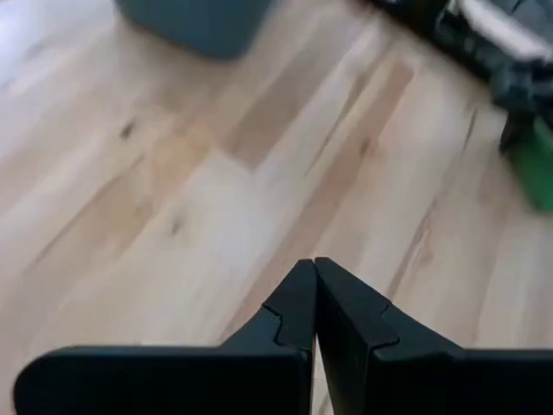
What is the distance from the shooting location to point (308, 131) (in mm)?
400

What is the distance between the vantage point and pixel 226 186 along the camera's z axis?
0.350 m

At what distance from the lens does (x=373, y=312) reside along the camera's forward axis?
7.0 centimetres

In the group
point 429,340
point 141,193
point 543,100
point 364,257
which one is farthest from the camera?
point 543,100

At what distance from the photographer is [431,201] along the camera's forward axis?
411 mm

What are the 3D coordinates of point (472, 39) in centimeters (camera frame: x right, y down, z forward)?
(27.6, -23.5, 51.7)

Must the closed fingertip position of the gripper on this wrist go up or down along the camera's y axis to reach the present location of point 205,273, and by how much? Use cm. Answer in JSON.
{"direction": "down", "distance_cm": 3.6}

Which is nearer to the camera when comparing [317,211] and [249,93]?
[317,211]

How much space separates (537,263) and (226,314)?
0.359 m

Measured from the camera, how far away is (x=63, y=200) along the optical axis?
1.005 ft

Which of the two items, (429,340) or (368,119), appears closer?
(429,340)

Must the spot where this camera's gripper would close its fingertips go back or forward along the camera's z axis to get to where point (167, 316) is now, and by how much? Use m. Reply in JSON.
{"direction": "forward", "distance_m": 0.185}

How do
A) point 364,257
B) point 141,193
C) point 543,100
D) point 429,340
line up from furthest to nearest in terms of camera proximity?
point 543,100, point 364,257, point 141,193, point 429,340

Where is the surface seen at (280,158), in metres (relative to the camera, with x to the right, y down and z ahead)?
(0.004, -0.049, 0.377)

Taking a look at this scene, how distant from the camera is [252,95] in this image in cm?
39.9

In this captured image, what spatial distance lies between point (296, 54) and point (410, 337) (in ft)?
1.406

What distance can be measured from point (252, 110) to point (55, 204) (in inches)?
8.01

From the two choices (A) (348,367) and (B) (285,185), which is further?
(B) (285,185)

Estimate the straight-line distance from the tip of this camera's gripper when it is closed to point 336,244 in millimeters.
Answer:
252

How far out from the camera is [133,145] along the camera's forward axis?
340 millimetres

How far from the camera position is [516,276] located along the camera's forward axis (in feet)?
1.323

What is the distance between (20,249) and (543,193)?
54.3cm

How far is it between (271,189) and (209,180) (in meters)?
0.060

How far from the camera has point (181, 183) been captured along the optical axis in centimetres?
33.9

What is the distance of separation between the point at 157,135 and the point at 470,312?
35.3 centimetres

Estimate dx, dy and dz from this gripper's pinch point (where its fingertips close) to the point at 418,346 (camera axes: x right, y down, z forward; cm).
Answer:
(1.0, 0.2, -5.2)

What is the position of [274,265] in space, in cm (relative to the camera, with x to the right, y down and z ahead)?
(-0.1, 5.2, 33.3)
